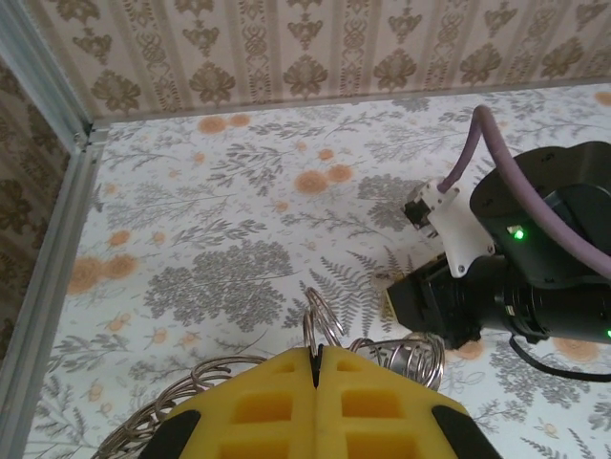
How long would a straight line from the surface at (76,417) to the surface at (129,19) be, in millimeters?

Around 462 millimeters, point to point.

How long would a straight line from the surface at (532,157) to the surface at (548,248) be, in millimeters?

Around 54 millimeters, point to point.

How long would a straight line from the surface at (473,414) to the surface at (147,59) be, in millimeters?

Around 579 millimeters, point to point.

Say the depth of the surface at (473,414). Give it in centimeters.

32 centimeters.

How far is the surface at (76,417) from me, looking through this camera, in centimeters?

32 centimeters.

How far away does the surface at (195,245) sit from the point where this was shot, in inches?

It's roughly 17 inches from the lens.

